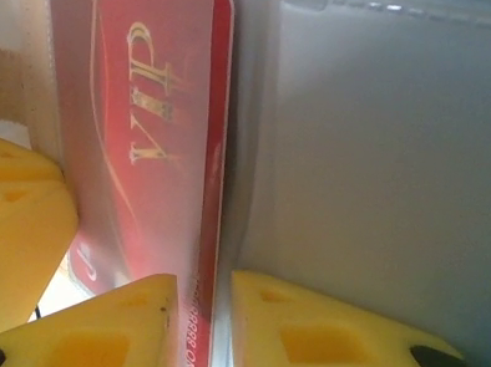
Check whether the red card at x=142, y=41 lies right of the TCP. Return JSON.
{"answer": false}
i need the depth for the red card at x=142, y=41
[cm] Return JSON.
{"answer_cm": 9.2}
